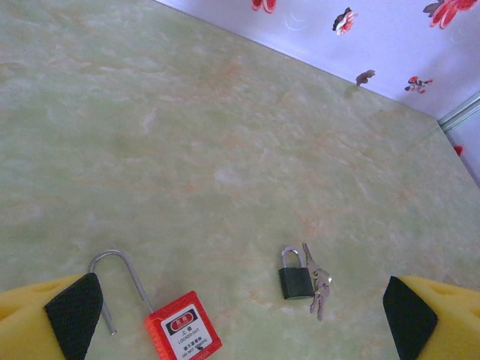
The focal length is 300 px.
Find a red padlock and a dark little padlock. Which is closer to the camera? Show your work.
Red padlock: at (181, 329), depth ~ 20.5 cm
Dark little padlock: at (295, 281), depth ~ 28.0 cm
Compare the depths: 20.5 < 28.0
Answer: red padlock
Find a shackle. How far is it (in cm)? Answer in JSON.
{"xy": [114, 253], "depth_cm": 23.0}
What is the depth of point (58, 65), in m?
0.304
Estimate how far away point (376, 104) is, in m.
0.630
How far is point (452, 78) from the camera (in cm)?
65.6
